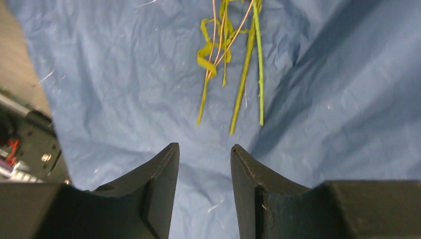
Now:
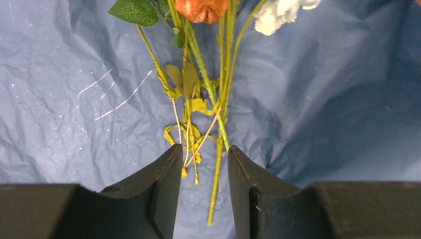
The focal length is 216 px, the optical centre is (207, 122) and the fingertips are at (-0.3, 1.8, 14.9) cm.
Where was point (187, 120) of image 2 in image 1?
[224, 11]
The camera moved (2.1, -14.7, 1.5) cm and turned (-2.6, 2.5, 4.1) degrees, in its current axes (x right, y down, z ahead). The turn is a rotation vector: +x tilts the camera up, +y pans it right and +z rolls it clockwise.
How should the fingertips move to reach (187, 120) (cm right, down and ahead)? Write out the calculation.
Same point in image 1: (224, 11)
Lens distortion: small
Without the rotation = (224, 11) rotated by (2.6, -2.5, -4.1) degrees = (206, -2)
Shift in y = -2 - 120 = -122 px
Pixels from centre = -2 - 122 = -124 px
Depth = (focal length · move down - pixels from centre · move ahead) / shift = (216 · (-14.7) - (-124) · 1.5) / (-122) = (-3175.2 - (-186)) / (-122) = -2989.2 / (-122) = 24.5 cm
Right of the camera = (x - centre x) · depth / focal length = (187 - 207) · 24.5 / 216 = -2.3 cm
Down from the camera = (y - centre y) · depth / focal length = (120 - 122) · 24.5 / 216 = -0.2 cm
From the fingertips = (right, down, depth) - fingertips = (-2.3, -0.2, 24.5) - (-0.3, 1.8, 14.9) = (-2.0, -2.0, 9.6) cm
Between the fingers? no
